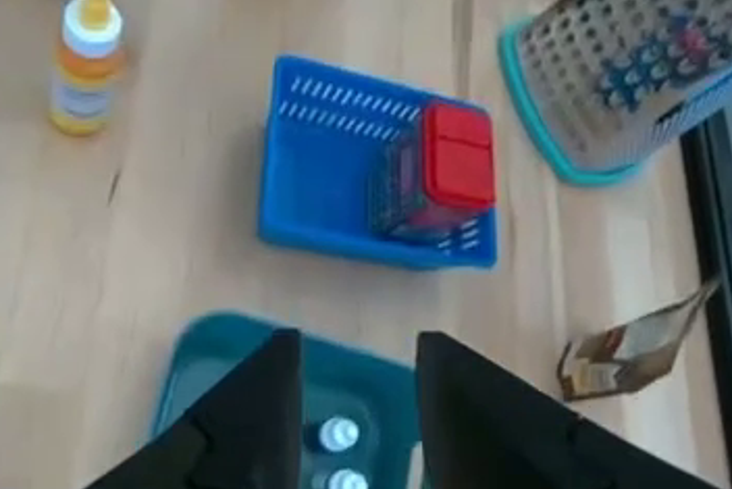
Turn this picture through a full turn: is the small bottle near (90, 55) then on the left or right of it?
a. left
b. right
a
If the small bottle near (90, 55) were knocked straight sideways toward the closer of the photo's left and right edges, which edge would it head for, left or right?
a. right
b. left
b
